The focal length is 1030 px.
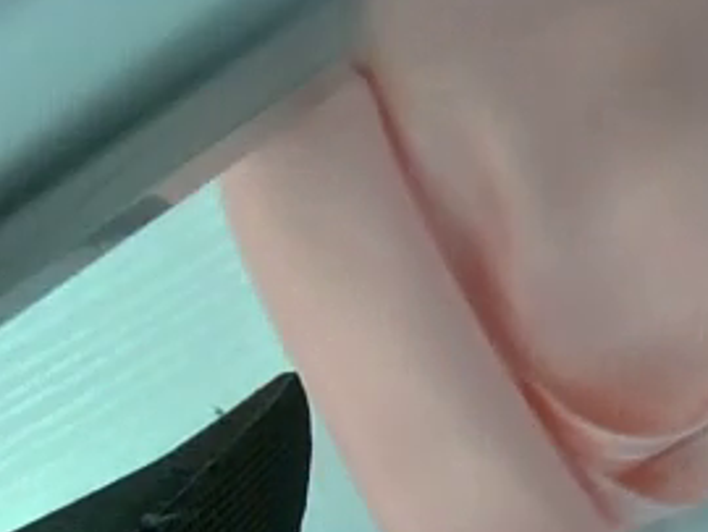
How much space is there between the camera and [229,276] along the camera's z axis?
250mm

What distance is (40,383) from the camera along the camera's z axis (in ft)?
0.91

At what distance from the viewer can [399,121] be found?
0.23 m

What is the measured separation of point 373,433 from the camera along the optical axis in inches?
9.56

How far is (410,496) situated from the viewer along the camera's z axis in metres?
0.24

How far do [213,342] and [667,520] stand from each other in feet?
0.38

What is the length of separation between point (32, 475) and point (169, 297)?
2.60 inches

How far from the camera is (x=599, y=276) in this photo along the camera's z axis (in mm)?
217

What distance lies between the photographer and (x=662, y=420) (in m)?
0.22

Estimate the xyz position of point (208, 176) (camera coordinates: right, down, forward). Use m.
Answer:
(-0.033, -0.021, 0.246)

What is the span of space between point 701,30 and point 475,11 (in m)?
0.05

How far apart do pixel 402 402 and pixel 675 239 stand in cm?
7.3

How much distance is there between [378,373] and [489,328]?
0.03 m

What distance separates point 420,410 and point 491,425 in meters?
0.02

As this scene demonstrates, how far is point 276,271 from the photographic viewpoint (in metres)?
0.24

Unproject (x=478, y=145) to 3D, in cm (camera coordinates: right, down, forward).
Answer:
(2.7, -2.6, 22.1)

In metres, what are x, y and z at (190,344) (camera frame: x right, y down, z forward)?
(-0.038, 0.019, 0.258)

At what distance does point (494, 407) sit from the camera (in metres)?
0.23

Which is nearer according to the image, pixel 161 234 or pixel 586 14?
pixel 586 14

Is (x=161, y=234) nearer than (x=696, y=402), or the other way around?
(x=696, y=402)
